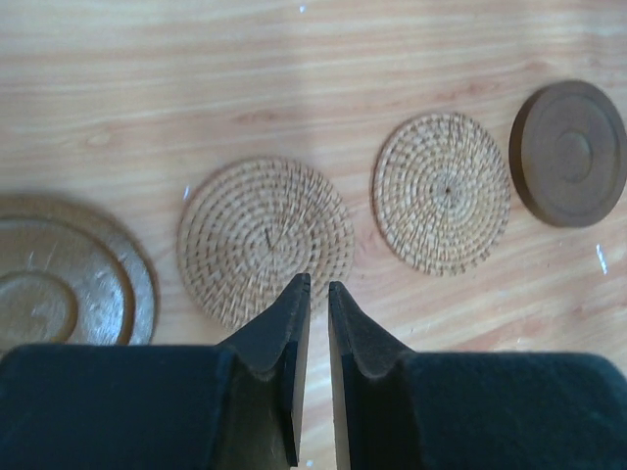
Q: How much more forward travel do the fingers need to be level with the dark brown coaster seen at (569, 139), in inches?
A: 6.2
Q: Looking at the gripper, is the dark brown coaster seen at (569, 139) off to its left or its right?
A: right
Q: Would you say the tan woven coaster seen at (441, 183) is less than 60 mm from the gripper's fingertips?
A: No
